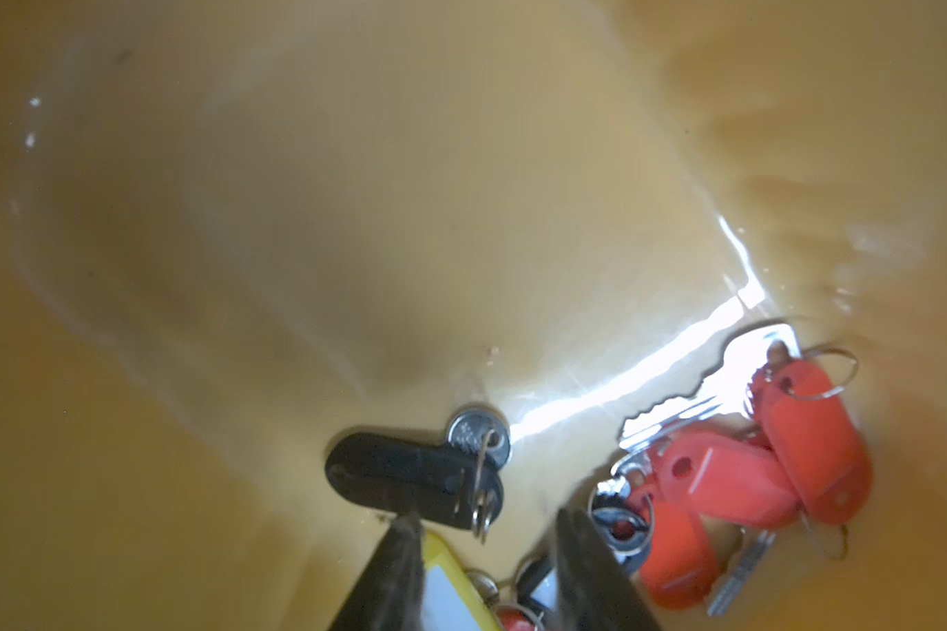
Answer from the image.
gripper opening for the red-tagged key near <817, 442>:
1 inch
